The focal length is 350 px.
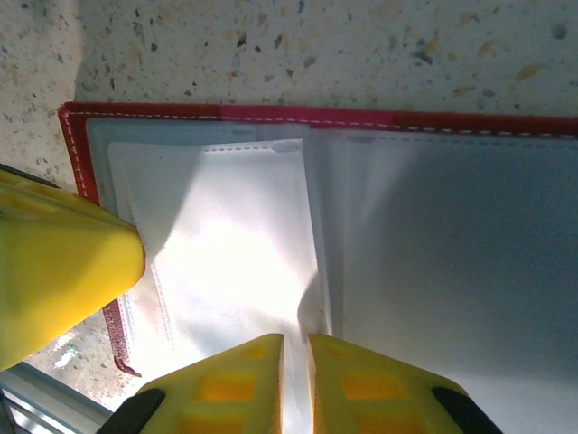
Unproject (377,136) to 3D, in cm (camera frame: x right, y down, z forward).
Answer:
(1.9, -1.8, 7.5)

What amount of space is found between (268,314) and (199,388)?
3.8cm

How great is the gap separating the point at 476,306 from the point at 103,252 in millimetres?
92

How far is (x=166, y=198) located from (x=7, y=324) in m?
0.047

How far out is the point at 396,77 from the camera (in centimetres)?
6.9

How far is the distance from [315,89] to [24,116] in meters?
0.107

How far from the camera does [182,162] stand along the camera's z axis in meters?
0.097

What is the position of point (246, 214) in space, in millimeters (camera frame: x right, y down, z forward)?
(-12, -2, 94)

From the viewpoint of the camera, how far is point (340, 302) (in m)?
0.093

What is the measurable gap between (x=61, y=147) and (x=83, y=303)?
0.061m

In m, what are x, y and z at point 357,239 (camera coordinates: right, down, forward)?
(0.016, 0.004, 0.085)

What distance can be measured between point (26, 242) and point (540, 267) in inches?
4.19

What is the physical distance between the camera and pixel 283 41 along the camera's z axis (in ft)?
0.248

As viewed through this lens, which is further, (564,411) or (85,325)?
(85,325)

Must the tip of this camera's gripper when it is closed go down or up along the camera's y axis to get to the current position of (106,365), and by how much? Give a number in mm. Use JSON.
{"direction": "down", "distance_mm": 34}

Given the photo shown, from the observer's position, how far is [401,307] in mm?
87

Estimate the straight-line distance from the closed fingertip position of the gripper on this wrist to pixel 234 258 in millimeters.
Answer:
30

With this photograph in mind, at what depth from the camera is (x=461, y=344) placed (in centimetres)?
8.5

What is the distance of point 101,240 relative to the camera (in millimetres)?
90

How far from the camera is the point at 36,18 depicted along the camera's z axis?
0.335 feet

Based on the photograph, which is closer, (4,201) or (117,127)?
(4,201)

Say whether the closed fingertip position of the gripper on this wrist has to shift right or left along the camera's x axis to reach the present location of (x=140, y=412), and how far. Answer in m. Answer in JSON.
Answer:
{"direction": "left", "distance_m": 0.026}

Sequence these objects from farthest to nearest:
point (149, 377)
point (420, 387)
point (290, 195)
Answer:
point (149, 377) > point (290, 195) > point (420, 387)

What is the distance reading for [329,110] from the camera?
7.7 cm

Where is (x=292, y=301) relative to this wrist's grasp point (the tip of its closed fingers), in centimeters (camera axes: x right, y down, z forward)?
(-0.1, -1.2, 0.6)

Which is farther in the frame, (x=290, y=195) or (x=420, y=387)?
(x=290, y=195)

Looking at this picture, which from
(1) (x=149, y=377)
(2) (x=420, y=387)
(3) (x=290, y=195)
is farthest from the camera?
(1) (x=149, y=377)
